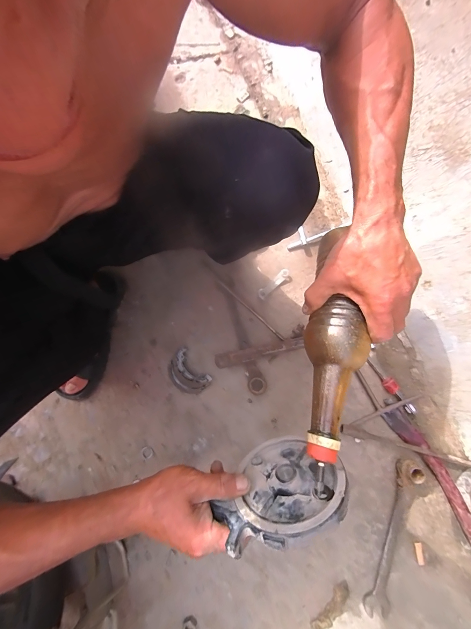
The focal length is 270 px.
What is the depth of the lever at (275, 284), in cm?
63.7
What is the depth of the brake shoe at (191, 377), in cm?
57.2
